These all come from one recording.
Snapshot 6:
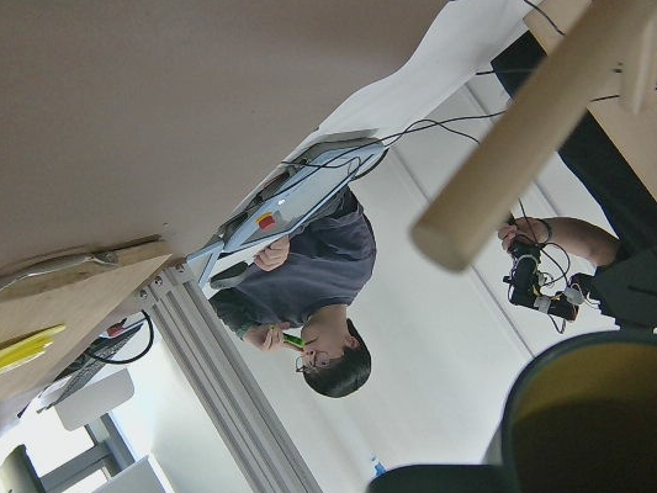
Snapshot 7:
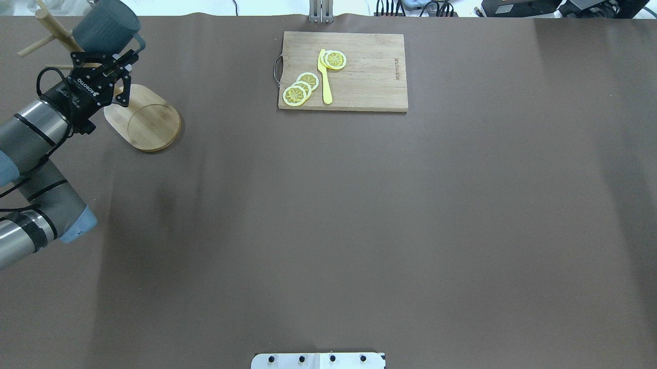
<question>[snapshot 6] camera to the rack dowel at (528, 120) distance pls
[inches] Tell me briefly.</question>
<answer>Around 3.2 inches.</answer>
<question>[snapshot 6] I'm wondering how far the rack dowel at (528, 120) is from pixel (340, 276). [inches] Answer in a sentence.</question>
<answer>I'd say 64.5 inches.</answer>
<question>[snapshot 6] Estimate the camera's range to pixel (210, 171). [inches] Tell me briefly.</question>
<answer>Somewhere near 17.5 inches.</answer>
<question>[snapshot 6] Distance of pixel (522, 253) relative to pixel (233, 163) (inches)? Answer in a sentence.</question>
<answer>I get 33.7 inches.</answer>
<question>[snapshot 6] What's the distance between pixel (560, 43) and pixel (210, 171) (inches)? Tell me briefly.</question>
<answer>Just about 14.9 inches.</answer>
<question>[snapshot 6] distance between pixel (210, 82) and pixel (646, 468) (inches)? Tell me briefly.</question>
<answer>Just about 10.7 inches.</answer>
